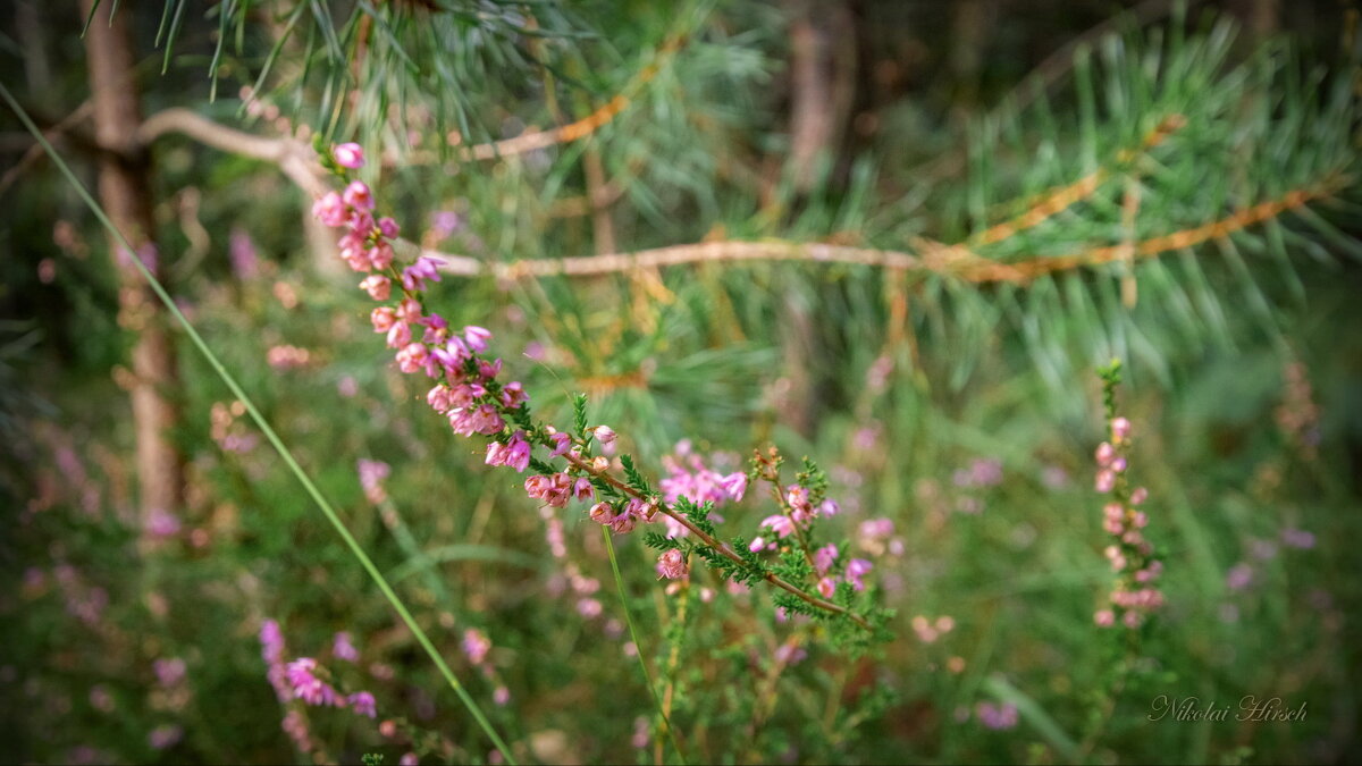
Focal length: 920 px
Question: Of the thin brown branch seen at x=726, y=249 and the pine branch seen at x=1162, y=240, which one is farther from the camera?
[1] the thin brown branch
[2] the pine branch
Answer: 1

Question: Of the heather sprig seen at x=581, y=466 and point x=1358, y=596, which one is farther from the camera?
[1] point x=1358, y=596
[2] the heather sprig seen at x=581, y=466
Answer: 1

Question: Of point x=688, y=393 and point x=411, y=479, which one is farther from the camera?
[1] point x=411, y=479
[2] point x=688, y=393
Answer: 1

Question: What depth does the camera see point x=1037, y=192 at?
[1] 478 millimetres
[2] 306 millimetres
Answer: 2

Question: how far is the heather sprig seen at x=581, y=466 from the pine branch seen at x=1162, y=240 in real life
[1] 118 millimetres
[2] 213 millimetres
Answer: 2

